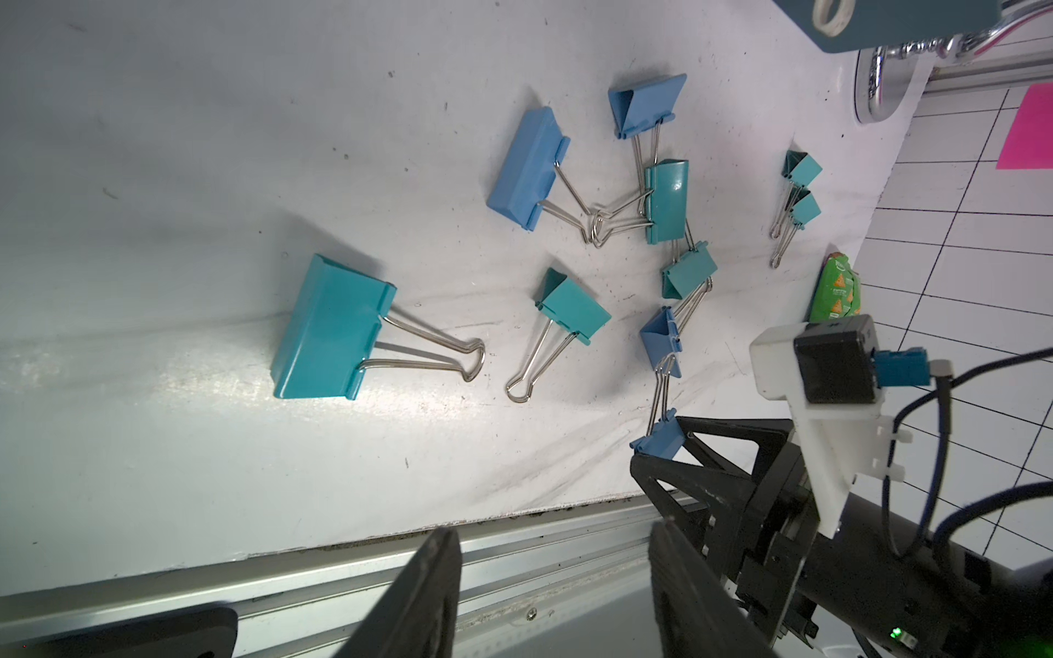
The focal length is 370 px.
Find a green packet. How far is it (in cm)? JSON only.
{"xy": [835, 302], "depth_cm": 52.8}
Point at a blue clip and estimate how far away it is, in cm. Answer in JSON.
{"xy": [641, 106], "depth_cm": 21.6}
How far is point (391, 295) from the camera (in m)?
0.158
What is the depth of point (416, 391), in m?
0.194
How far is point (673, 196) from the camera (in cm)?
25.3
